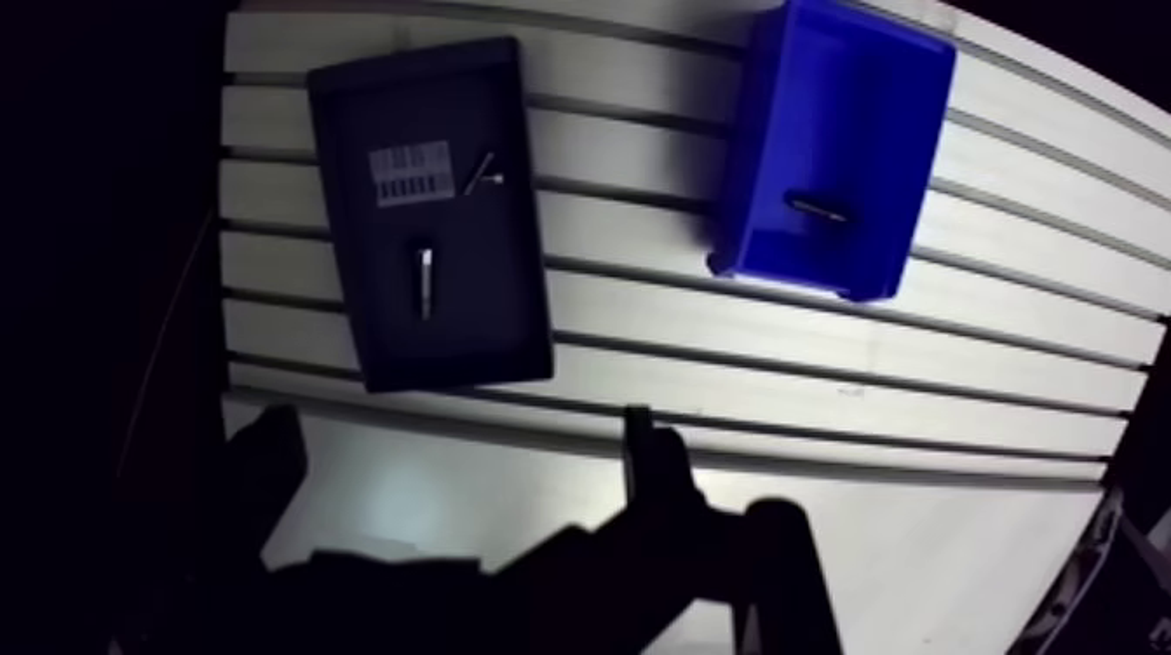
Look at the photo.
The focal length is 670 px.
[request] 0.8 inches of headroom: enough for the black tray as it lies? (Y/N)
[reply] N.
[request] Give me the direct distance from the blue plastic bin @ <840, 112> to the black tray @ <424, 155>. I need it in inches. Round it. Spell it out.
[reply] Ten inches.
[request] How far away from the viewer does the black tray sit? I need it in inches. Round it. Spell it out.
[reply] Fifteen inches.
